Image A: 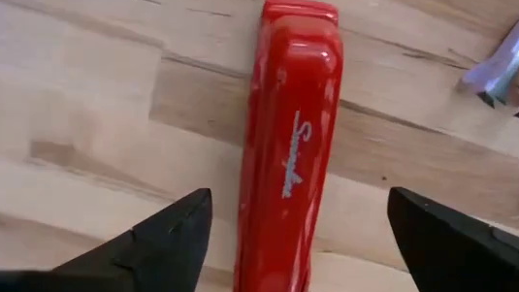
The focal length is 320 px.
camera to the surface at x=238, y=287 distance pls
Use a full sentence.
The distance between the lens and the surface at x=238, y=287 is 0.163 metres.
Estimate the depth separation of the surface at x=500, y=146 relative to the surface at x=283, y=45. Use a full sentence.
The offset in depth of the surface at x=500, y=146 relative to the surface at x=283, y=45 is 0.060 metres.
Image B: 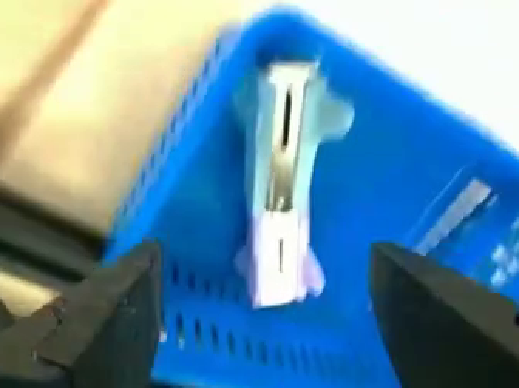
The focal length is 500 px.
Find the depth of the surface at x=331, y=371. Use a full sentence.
From where the picture was taken, the surface at x=331, y=371 is about 0.219 metres away.
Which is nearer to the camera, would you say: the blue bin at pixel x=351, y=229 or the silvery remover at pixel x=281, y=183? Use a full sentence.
From the camera's viewpoint, the closer of the blue bin at pixel x=351, y=229 and the silvery remover at pixel x=281, y=183 is the silvery remover.
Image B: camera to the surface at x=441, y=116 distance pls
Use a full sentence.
The surface at x=441, y=116 appears at a camera distance of 0.139 metres.
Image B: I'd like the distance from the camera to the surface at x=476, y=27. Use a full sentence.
The distance between the camera and the surface at x=476, y=27 comes out to 0.196 metres.
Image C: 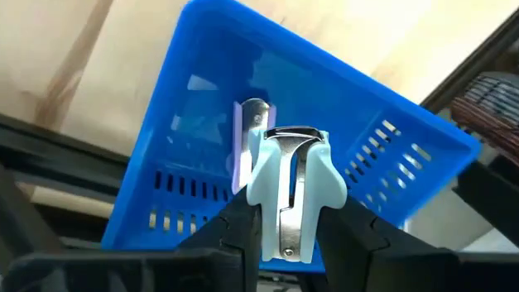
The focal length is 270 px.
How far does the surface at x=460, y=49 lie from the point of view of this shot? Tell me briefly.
The camera depth at the surface at x=460, y=49 is 0.176 metres.
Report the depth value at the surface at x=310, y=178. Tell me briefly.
The surface at x=310, y=178 sits 0.084 metres from the camera.
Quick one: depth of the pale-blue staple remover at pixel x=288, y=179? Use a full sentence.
The distance between the lens and the pale-blue staple remover at pixel x=288, y=179 is 0.086 metres.
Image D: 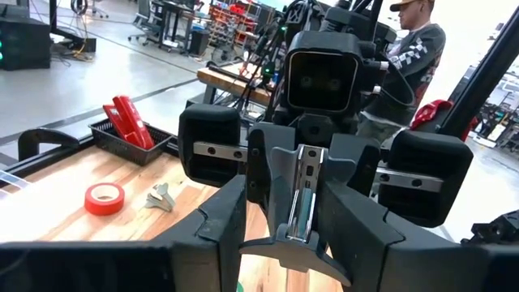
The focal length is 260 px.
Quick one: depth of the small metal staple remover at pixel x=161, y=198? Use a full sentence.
The small metal staple remover at pixel x=161, y=198 is at a depth of 0.515 metres.
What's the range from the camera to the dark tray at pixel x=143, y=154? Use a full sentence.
The distance between the camera and the dark tray at pixel x=143, y=154 comes out to 0.592 metres.
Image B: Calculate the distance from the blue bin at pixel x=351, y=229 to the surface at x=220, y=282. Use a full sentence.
From the blue bin at pixel x=351, y=229 to the surface at x=220, y=282 it is 0.061 metres.
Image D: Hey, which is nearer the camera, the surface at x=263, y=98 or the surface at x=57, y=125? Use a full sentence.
Of the surface at x=263, y=98 and the surface at x=57, y=125, the one in front from the camera's view is the surface at x=263, y=98.
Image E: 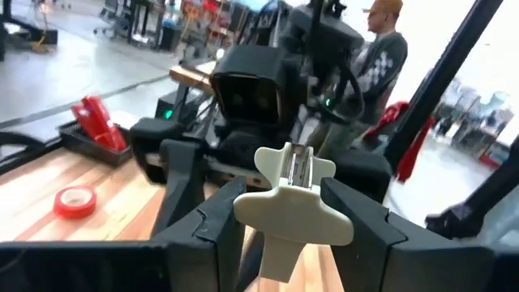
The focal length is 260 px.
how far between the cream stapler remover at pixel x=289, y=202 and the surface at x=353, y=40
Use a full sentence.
Measured in 3D, the distance from the cream stapler remover at pixel x=289, y=202 to the surface at x=353, y=40 is 0.196 metres.
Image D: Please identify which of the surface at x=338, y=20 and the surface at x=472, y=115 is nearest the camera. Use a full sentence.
Looking at the surface at x=338, y=20 and the surface at x=472, y=115, the camera sits closer to the surface at x=338, y=20.
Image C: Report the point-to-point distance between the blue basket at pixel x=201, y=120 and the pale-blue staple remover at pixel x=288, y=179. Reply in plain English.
Straight-line distance, the blue basket at pixel x=201, y=120 to the pale-blue staple remover at pixel x=288, y=179: 0.078 metres.
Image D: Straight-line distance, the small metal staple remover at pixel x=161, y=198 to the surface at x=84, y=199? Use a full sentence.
The surface at x=84, y=199 lies at a distance from the small metal staple remover at pixel x=161, y=198 of about 0.127 metres.
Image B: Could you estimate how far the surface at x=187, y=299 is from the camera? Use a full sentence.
The estimated depth of the surface at x=187, y=299 from the camera is 0.192 metres.
